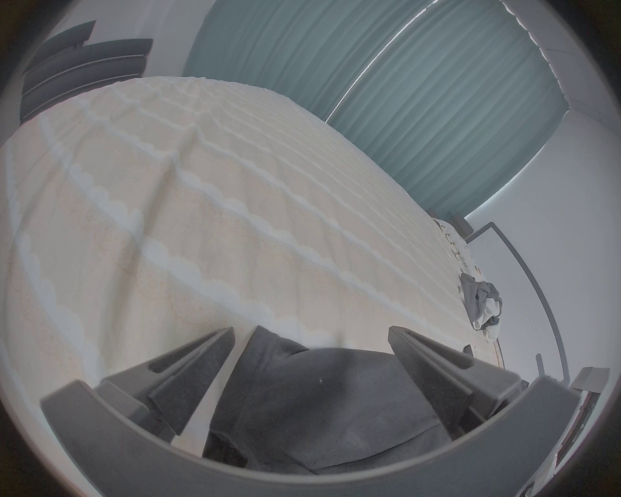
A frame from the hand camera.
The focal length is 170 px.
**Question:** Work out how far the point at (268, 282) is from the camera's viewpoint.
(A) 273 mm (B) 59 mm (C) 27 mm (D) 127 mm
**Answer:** D

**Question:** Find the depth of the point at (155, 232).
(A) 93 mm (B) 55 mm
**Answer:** A

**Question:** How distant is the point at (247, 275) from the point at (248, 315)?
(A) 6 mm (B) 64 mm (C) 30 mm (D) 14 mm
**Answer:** C

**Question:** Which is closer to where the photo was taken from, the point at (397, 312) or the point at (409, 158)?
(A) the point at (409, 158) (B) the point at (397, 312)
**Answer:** B

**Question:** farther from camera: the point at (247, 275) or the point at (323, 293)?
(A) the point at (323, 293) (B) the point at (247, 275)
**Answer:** A

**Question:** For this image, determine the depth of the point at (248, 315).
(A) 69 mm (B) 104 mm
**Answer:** B

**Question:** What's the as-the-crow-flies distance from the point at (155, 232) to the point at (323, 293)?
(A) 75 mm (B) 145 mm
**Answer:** B

